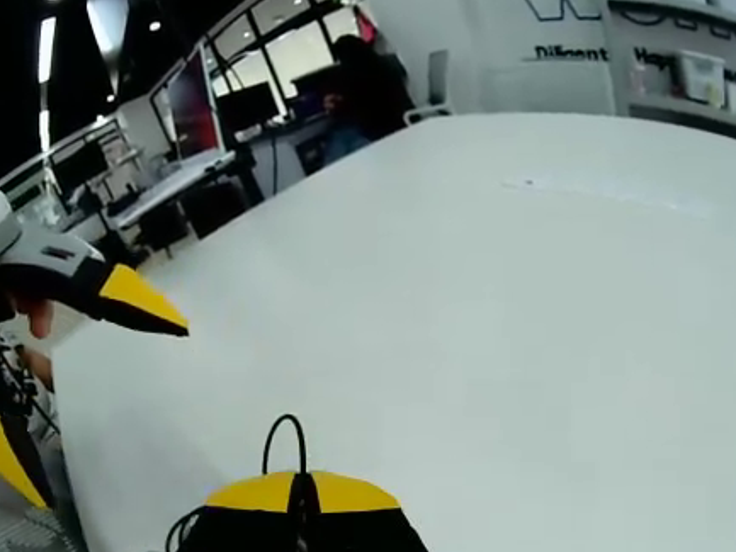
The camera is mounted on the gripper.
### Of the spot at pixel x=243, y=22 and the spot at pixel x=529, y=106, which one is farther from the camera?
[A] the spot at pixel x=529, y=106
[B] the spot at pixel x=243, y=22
B

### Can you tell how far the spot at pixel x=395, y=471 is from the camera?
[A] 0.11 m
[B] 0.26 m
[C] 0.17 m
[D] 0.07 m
C

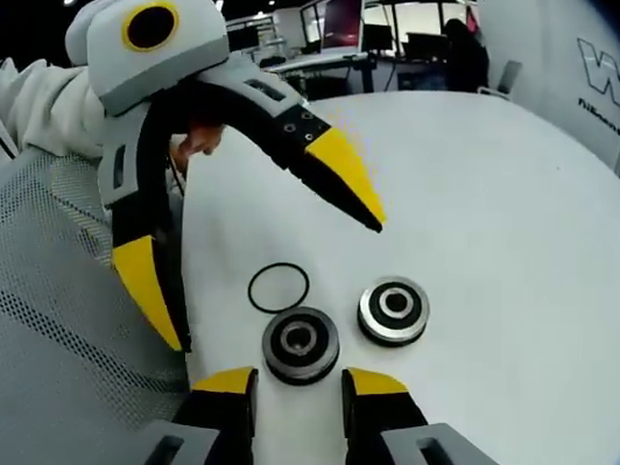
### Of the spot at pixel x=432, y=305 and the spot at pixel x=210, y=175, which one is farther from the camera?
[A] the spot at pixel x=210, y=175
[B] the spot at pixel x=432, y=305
A

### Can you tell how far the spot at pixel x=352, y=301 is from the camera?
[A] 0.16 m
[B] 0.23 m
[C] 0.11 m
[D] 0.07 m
A

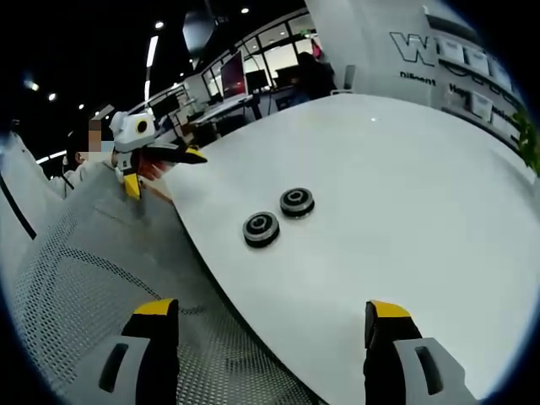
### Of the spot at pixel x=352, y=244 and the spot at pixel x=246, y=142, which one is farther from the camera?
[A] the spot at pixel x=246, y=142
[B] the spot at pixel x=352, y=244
A

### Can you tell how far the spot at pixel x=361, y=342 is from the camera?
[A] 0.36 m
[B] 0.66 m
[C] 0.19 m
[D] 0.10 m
D

